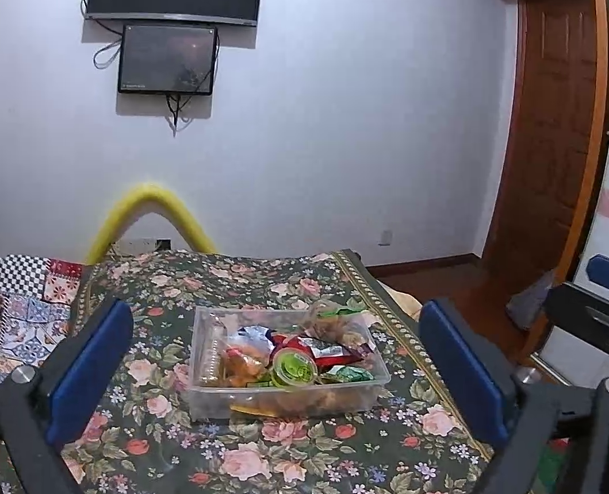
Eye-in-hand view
* **z offset the snacks at pixel <306, 360> from the floral tabletop at pixel <277, 489>:** 0.4 feet
* **the spot at <512, 287> distance from viewpoint:** 6.7 feet
* **the spot at <81, 243> depth from viewpoint:** 4.6 feet
* **camera range to the spot at <80, 177>:** 4.2 feet
* **the spot at <426, 209> depth from viewpoint:** 6.8 feet
* **farther item, the spot at <179, 169> vs the spot at <197, 423>:** the spot at <179, 169>
* **the spot at <270, 110> camera range:** 4.9 feet
